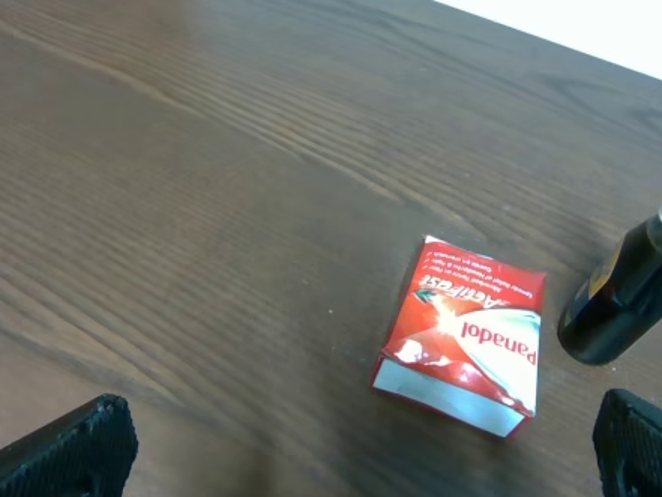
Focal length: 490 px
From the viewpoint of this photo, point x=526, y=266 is 12.0 in away.
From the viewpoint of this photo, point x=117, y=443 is 3.7 in away.
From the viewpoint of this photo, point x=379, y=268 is 11.4 in away.
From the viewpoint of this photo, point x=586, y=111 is 17.3 in away.
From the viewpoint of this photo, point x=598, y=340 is 9.7 in away.
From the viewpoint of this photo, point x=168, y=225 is 11.5 in away.
